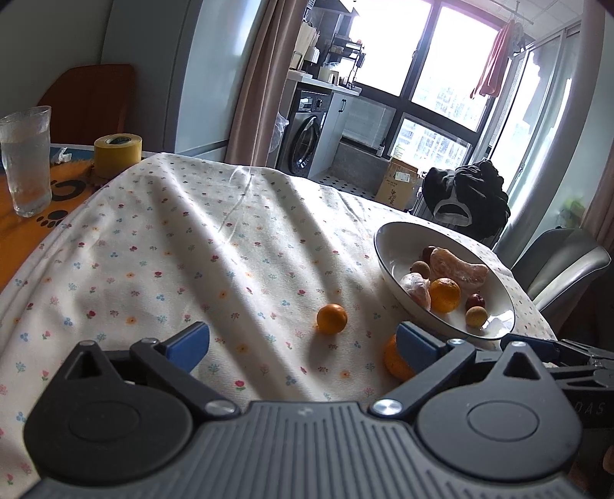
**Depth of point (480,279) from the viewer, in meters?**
approx. 0.326 meters

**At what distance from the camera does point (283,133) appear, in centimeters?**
approx. 152.0 centimeters

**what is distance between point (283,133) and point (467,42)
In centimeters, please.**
approx. 203.5 centimeters

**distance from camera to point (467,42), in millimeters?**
approx. 1712 millimeters

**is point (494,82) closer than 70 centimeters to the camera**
no

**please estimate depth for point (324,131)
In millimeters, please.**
approx. 2115 millimeters

